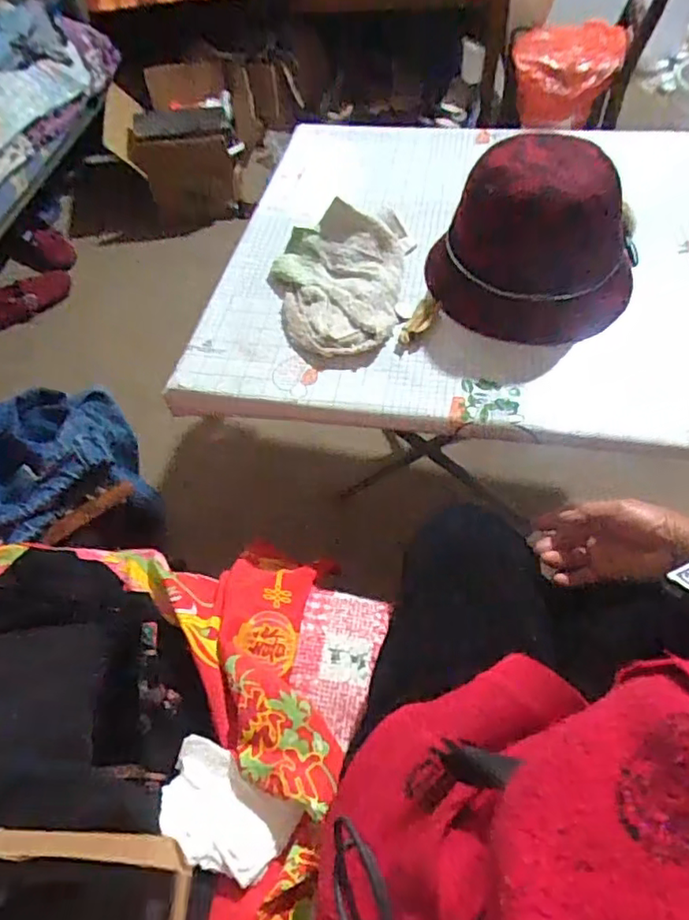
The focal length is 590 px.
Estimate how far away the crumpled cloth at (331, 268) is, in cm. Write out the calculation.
Edge pixels: (336, 197), (336, 359)
Physical size ≈ 19.5 cm
Size in pixels = 359 - 197 = 162 px
Distance = focal length · physical size / size in pixels = 590 · 19.5 / 162 = 71.0 cm
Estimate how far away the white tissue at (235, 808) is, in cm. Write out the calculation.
Edge pixels: (178, 756), (289, 841)
Physical size ≈ 11.7 cm
Size in pixels = √((289 - 178)² + (841 - 756)²) = 140 px
Distance = focal length · physical size / size in pixels = 590 · 11.7 / 140 = 49.3 cm
